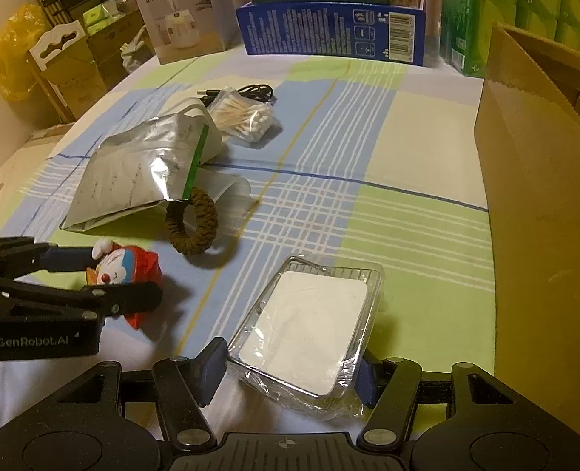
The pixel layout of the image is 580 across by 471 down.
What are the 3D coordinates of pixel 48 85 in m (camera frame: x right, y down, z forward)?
(-1.029, -0.692, 0.974)

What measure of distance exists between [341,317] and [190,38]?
568 millimetres

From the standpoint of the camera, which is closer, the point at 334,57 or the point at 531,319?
the point at 531,319

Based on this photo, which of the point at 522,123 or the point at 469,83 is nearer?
the point at 522,123

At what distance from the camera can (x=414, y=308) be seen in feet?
0.616

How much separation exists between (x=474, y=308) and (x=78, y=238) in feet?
1.143

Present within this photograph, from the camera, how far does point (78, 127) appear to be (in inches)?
17.20

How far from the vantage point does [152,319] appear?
8.08 inches

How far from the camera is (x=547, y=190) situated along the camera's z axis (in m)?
0.119

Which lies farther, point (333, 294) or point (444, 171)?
point (444, 171)

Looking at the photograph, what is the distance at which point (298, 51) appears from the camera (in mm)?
443

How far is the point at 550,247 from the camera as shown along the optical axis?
0.365 ft

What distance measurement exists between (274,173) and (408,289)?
6.00 inches

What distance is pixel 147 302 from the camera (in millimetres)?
166

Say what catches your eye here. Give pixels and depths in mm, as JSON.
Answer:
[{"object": "cardboard box", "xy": [555, 230], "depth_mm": 108}, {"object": "wrapped white case", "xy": [308, 328], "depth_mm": 129}]

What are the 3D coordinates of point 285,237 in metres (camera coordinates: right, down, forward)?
(-0.004, 0.002, 0.234)

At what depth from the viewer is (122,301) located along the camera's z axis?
0.486 feet

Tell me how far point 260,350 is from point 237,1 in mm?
620
